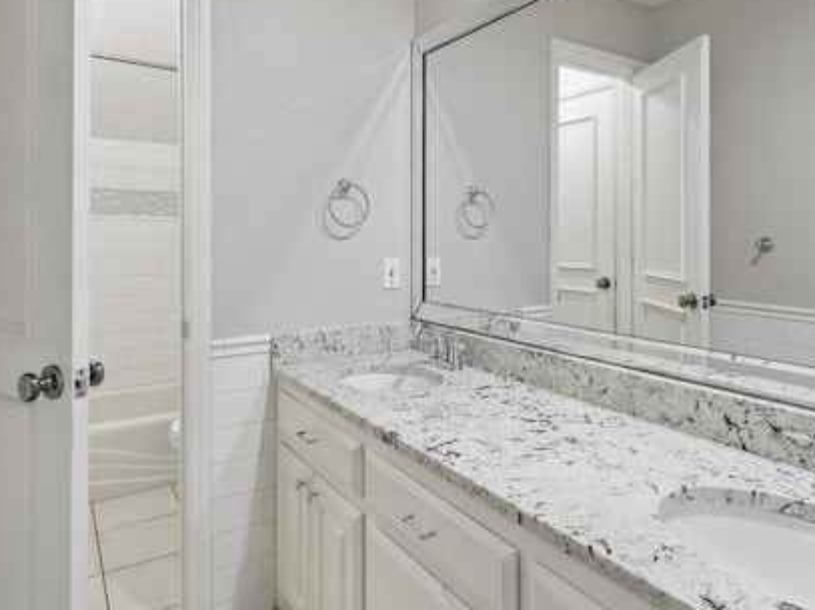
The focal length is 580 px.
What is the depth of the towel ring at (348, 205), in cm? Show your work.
Endpoints: (345, 178), (345, 240)
True size ≈ 22.7 cm
Size in the image = 240 − 178 = 62 px
Distance = focal length × true size / size in the image = 580 × 22.7 / 62 = 212.4 cm
